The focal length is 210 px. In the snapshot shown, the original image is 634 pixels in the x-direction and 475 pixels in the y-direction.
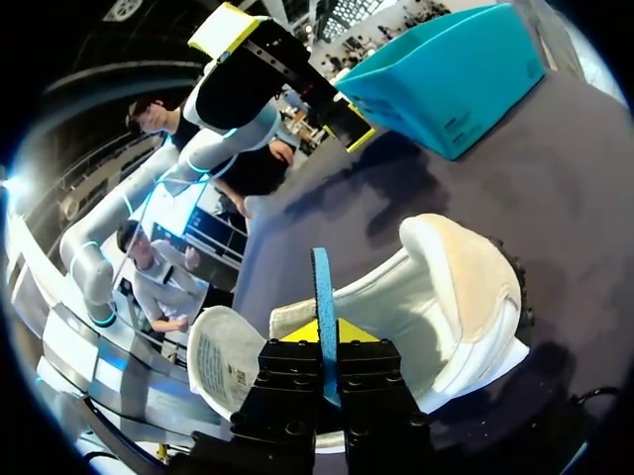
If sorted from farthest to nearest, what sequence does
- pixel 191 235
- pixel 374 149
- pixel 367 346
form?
pixel 191 235 > pixel 374 149 > pixel 367 346

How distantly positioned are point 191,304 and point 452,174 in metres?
1.695

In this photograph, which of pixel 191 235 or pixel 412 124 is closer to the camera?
pixel 412 124

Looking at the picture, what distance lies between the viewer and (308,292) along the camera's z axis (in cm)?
31.2

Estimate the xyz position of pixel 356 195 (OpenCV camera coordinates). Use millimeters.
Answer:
(43, -83, 351)

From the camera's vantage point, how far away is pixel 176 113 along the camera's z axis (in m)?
0.635

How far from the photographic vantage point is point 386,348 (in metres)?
0.078

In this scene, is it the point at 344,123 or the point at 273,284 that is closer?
the point at 344,123

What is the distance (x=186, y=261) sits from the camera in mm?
1256

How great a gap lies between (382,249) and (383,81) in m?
0.202

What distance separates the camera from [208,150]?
1.165ft

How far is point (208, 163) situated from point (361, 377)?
0.494 metres

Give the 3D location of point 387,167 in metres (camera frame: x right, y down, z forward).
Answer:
(0.093, -0.125, 0.319)

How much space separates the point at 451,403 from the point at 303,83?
0.286m

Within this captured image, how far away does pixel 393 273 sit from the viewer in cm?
11.7

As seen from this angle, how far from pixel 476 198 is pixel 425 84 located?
0.129 metres

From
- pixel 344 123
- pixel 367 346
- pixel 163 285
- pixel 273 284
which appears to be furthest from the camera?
pixel 163 285

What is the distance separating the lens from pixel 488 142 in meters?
0.180

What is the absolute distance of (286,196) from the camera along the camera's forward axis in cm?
69.6

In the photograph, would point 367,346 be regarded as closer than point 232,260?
Yes

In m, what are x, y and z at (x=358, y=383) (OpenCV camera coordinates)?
(0.010, 0.049, 0.061)

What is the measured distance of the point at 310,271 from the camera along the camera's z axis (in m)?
0.338

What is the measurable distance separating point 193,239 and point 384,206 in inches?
110.79
